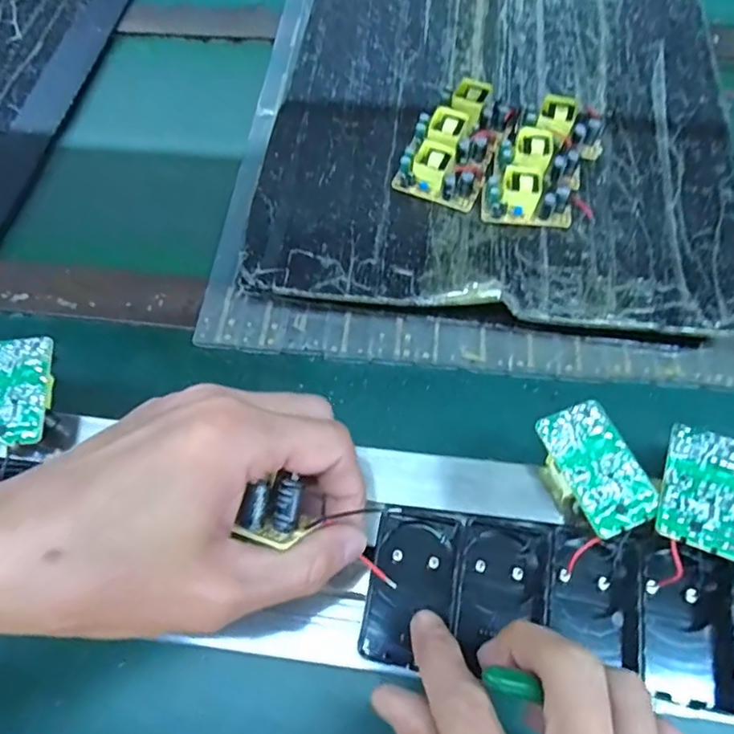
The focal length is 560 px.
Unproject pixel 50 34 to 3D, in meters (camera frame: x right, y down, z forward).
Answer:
(-0.337, -0.354, 0.592)

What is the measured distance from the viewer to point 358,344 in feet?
1.34

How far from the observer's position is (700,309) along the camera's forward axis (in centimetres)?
36.8

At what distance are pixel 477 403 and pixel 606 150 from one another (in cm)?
22.8

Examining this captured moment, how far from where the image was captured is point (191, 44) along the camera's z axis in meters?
0.58

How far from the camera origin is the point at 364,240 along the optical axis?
1.337 feet

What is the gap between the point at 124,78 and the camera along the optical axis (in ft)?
1.87

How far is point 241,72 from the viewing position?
604 mm

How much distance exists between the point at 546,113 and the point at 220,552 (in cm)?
40.0

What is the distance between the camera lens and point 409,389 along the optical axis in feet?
1.31

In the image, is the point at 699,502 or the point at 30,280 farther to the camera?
the point at 30,280

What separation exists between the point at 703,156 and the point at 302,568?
1.416 ft

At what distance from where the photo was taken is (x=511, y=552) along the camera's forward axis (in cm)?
29.4

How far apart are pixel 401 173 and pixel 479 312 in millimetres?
120

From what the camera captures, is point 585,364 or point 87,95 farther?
point 87,95

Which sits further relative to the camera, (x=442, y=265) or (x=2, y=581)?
(x=442, y=265)

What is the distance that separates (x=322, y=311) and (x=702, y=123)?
339 millimetres

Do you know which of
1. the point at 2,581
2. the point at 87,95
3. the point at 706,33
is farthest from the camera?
the point at 87,95

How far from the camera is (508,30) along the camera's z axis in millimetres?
505

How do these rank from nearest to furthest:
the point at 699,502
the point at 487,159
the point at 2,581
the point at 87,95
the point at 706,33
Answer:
the point at 2,581
the point at 699,502
the point at 487,159
the point at 706,33
the point at 87,95

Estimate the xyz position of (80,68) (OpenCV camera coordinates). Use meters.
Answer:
(-0.292, -0.304, 0.567)

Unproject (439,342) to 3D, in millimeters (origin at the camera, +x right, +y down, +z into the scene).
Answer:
(53, -18, 406)

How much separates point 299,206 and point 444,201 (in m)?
0.11
